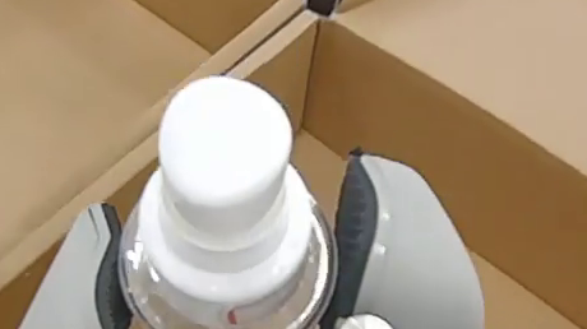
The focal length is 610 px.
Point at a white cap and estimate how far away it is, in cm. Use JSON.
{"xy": [222, 205], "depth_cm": 8.1}
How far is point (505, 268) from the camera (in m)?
0.253
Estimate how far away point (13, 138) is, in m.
0.283
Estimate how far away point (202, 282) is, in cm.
9.4
